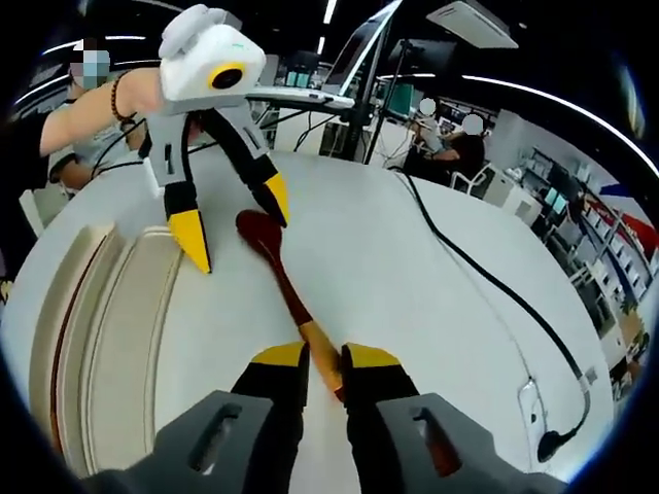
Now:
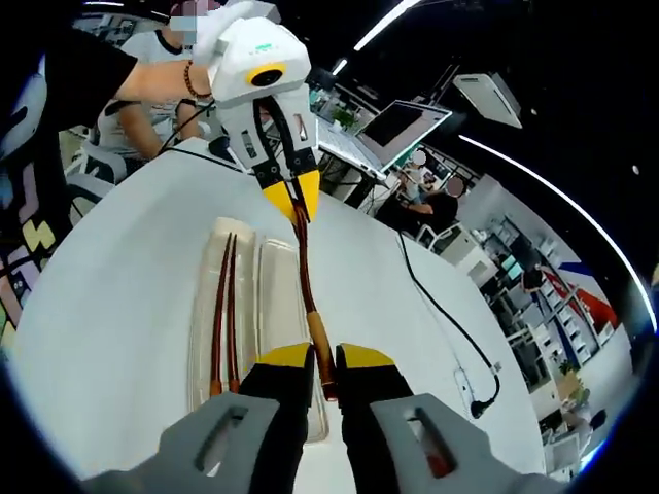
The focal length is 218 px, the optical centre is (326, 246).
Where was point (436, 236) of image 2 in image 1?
[470, 182]
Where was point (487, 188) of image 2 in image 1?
[508, 124]
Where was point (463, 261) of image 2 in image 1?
[507, 203]
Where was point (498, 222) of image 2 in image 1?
[529, 156]
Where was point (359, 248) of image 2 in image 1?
[326, 203]
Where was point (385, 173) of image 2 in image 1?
[352, 97]
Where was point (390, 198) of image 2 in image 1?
[411, 152]
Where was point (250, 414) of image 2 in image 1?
on the gripper
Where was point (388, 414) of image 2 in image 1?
on the gripper
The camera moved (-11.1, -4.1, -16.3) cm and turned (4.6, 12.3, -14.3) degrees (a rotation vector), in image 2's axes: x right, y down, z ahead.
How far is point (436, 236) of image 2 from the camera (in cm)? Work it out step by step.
In image 1: (470, 182)
Lens distortion: too large to triangulate
Estimated depth ≈ 199.9 cm
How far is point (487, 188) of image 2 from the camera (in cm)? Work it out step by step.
In image 1: (508, 124)
Lens distortion: too large to triangulate
Estimated depth ≈ 398.1 cm
